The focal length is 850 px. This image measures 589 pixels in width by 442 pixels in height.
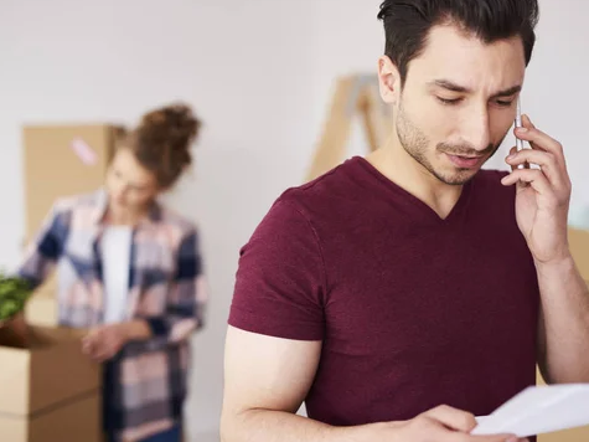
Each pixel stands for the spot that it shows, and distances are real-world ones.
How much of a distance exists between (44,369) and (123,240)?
20.6 inches

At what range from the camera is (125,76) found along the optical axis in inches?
145

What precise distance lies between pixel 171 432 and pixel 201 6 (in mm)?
1991

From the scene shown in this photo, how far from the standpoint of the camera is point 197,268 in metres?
2.67

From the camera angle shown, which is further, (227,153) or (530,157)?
(227,153)

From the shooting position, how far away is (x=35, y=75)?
3558 millimetres

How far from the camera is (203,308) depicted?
105 inches

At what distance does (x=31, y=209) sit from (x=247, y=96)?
1228 millimetres

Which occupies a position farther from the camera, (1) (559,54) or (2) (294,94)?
(2) (294,94)

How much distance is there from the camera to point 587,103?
98.3 inches

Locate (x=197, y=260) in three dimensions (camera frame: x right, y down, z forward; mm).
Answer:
(-300, 121, 2658)

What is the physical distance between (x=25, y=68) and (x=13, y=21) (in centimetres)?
19

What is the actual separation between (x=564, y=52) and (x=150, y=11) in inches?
74.7

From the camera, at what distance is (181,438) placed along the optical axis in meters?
2.95

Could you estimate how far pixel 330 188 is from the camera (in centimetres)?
118

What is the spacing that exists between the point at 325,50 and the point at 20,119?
1384 mm

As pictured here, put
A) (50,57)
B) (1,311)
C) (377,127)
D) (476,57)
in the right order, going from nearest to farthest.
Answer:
(476,57) → (1,311) → (377,127) → (50,57)

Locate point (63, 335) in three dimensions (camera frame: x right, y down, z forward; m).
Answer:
(-0.64, 0.32, 2.38)

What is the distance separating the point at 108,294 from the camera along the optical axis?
2.59 metres

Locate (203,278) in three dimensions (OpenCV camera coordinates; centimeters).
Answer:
(-28, 18, 267)

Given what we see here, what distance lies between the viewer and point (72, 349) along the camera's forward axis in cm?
226

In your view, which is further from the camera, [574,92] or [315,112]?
[315,112]

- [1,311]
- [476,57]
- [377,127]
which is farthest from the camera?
[377,127]
